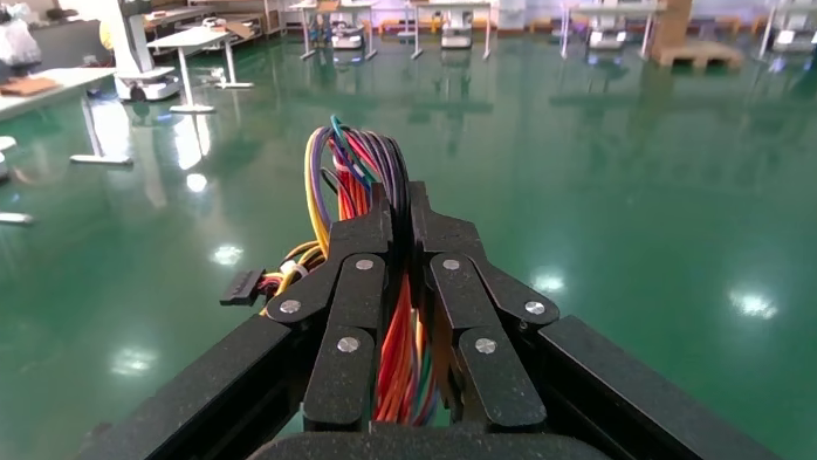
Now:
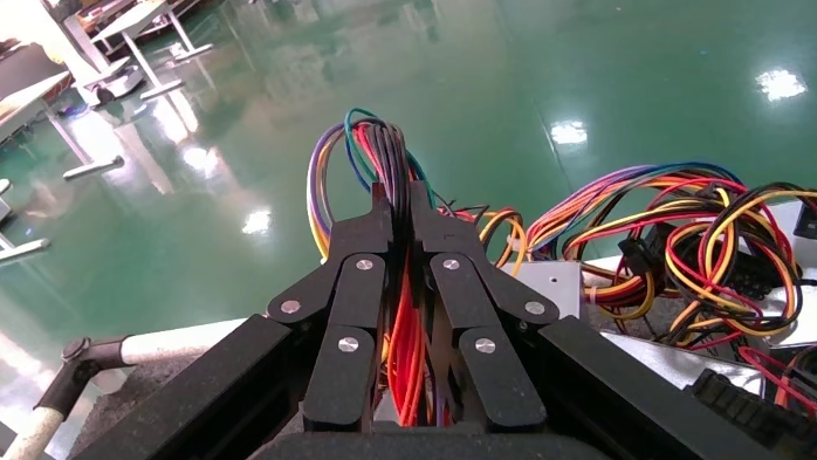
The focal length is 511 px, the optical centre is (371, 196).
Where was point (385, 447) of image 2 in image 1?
on the gripper
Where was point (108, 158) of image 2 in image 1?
[118, 157]
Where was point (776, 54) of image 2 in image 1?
[753, 290]
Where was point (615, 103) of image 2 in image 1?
[602, 282]
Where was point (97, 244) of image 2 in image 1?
[79, 236]
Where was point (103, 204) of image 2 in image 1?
[98, 200]
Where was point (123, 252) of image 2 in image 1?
[102, 254]
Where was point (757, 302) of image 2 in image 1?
out of view
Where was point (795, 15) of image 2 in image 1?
[777, 260]
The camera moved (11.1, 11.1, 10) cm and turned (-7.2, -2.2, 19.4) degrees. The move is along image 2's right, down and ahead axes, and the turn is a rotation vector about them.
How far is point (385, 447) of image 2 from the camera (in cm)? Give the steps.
Match in image 1: it moves with the camera, so can't triangulate
Depth: about 6.6 cm
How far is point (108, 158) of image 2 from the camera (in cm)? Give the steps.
Match in image 1: (118, 157)
Lens distortion: small
Corrected for the turn = (118, 157) rotated by (7.2, 2.2, -19.4) degrees = (131, 177)
Shift in x = 131 - 108 = 23 px
Pixels from centre = 131 - 371 = -240 px
Depth = (focal length * move right - pixels from centre * move ahead) / shift = (511 * 11.1 - (-240) * 10) / 23 = (5672.1 - (-2400)) / 23 = 8072.1 / 23 = 351.0 cm
